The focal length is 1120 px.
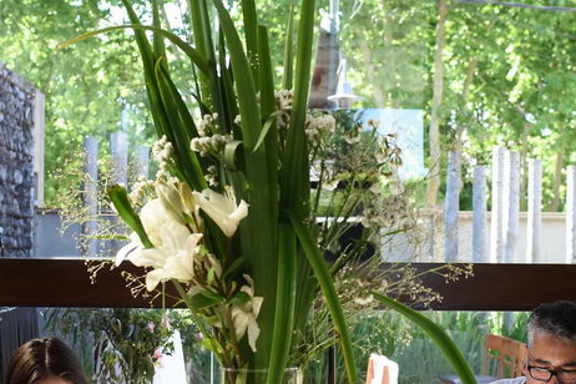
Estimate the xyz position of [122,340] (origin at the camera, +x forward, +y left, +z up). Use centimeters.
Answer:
(356, 53, -48)

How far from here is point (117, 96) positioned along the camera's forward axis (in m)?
4.18

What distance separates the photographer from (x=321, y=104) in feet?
13.8

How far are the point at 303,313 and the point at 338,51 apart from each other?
2600 millimetres

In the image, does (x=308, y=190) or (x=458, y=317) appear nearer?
(x=308, y=190)

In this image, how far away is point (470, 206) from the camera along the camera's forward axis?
13.4ft

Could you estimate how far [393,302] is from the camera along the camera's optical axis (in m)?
1.76

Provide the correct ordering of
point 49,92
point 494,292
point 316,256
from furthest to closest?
point 49,92 > point 494,292 > point 316,256

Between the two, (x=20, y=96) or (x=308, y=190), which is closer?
(x=308, y=190)

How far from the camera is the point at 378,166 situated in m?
1.77

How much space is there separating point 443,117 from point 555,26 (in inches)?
22.6

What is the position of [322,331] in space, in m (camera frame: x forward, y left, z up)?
(1.86, -0.06, -0.23)

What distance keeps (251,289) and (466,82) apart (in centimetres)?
272

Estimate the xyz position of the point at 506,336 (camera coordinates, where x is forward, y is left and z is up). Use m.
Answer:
(3.55, -0.70, -0.46)

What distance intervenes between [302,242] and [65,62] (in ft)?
9.04

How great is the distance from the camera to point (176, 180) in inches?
69.8

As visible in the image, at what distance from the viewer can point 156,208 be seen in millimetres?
1743

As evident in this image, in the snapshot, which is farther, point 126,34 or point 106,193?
point 126,34

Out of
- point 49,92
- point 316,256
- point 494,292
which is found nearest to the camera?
point 316,256

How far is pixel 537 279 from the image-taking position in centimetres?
350

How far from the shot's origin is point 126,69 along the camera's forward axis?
4290mm

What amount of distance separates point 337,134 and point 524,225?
2.39 meters

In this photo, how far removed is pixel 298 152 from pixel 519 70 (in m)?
2.72
